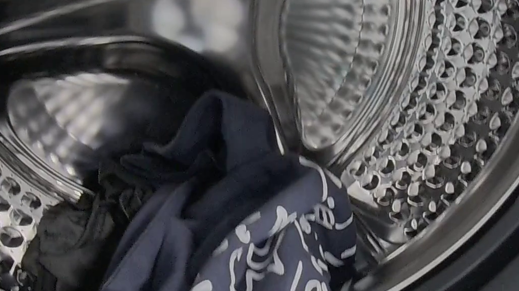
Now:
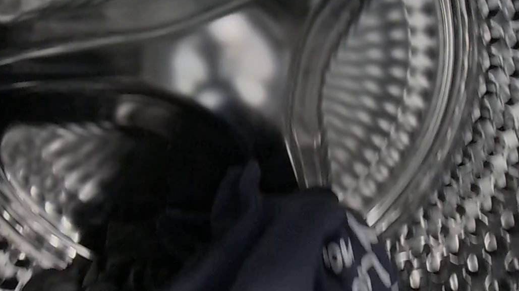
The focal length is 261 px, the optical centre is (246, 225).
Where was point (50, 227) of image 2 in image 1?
[55, 173]
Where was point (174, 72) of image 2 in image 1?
[155, 23]
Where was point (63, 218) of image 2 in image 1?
[66, 164]
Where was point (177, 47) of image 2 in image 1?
[156, 2]
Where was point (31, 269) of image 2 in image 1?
[43, 207]
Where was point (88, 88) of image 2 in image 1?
[82, 44]
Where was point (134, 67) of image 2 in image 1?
[120, 22]
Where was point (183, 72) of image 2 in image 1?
[163, 23]
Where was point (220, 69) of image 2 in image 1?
[194, 18]
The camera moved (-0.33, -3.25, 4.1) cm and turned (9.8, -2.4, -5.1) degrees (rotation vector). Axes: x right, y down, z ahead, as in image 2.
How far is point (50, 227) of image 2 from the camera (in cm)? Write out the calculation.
Match in image 1: (55, 173)
Lens distortion: too large to triangulate
Estimated depth: about 23.6 cm
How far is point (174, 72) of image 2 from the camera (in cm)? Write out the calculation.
Match in image 1: (155, 23)
Lens distortion: too large to triangulate
Estimated depth: about 15.3 cm
